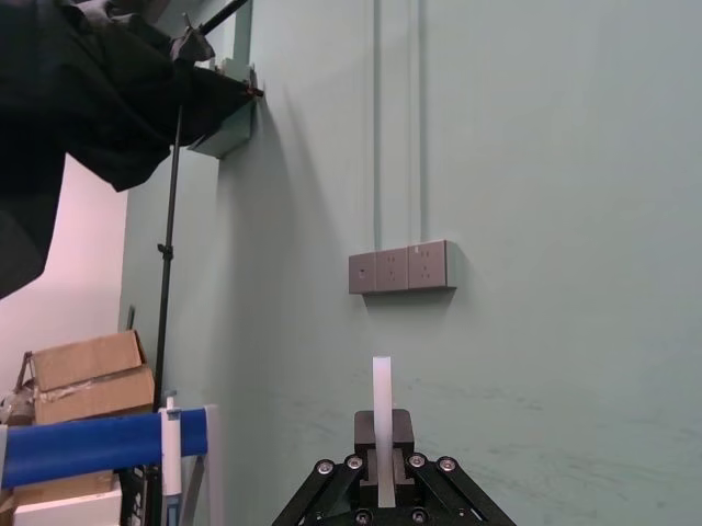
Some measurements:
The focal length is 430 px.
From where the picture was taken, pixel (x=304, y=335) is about 1131 mm away.
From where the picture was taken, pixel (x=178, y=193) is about 1890 mm away.
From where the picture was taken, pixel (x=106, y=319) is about 2363 mm away.
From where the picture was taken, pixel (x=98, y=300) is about 2338 mm away.
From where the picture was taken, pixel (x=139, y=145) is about 1179 mm away.
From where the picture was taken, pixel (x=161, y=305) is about 1151 mm away.
